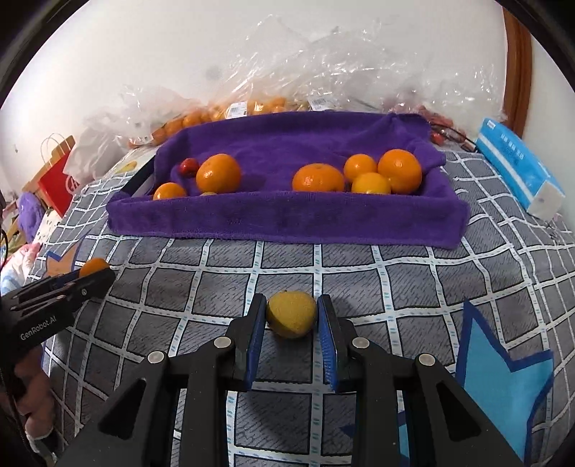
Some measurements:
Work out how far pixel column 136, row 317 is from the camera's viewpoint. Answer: About 12.5 centimetres.
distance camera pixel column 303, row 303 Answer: Roughly 10.6 centimetres from the viewpoint.
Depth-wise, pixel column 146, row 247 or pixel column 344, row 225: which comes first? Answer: Closer: pixel column 344, row 225
